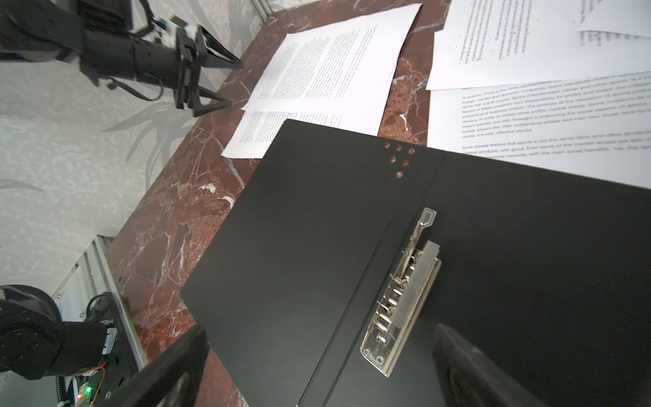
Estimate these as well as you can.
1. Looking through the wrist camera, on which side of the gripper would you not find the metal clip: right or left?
left
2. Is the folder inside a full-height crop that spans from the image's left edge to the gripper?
no
